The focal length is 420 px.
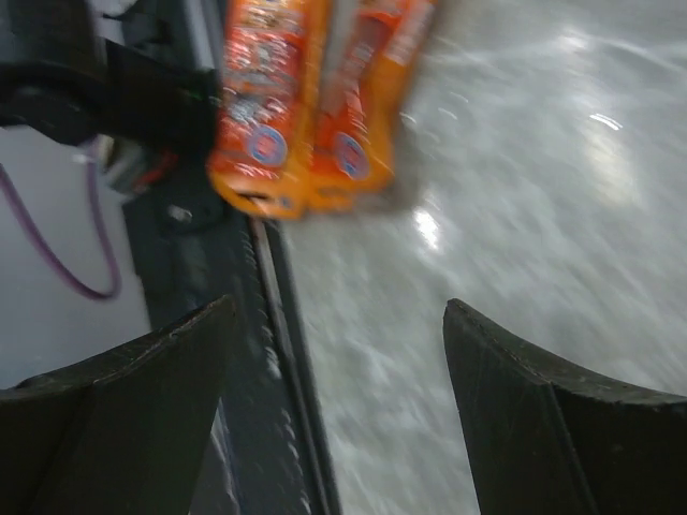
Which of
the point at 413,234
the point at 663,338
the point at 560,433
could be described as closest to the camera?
the point at 560,433

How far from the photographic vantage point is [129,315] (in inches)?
14.53

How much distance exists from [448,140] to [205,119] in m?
0.19

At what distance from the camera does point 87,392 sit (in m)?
0.07

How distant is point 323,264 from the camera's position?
0.28 meters

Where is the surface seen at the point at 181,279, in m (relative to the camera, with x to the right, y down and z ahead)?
(-0.136, 0.019, 0.337)

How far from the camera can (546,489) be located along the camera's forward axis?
0.07 metres

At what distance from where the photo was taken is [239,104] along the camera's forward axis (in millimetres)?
277

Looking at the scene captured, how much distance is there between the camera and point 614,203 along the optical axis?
0.21 meters

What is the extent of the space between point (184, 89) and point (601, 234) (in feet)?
0.96

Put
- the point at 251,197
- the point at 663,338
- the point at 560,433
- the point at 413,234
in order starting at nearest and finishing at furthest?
the point at 560,433, the point at 663,338, the point at 413,234, the point at 251,197

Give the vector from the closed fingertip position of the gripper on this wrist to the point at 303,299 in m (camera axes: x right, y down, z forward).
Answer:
(-0.028, 0.012, 0.144)

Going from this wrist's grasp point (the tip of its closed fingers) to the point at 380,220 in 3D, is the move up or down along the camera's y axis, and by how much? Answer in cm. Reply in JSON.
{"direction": "up", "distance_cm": 4.0}

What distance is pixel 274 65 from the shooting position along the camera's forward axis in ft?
0.88

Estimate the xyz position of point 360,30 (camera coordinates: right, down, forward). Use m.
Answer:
(0.005, -0.126, 0.234)

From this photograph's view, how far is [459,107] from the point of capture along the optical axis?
0.795ft

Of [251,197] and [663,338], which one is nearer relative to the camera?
[663,338]

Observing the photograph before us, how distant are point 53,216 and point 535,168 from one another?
443mm

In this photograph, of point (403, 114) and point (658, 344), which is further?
point (403, 114)

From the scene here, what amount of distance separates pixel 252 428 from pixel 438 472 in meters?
0.14

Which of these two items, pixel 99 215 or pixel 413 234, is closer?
pixel 413 234

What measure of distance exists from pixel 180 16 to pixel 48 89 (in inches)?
5.92

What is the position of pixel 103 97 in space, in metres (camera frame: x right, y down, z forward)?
(-0.146, -0.093, 0.245)

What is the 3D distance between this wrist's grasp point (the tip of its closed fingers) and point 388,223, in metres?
0.12

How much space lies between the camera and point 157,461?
3.63 inches

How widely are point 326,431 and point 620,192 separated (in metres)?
0.23

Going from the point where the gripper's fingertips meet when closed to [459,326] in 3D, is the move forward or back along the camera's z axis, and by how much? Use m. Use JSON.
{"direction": "back", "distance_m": 0.024}
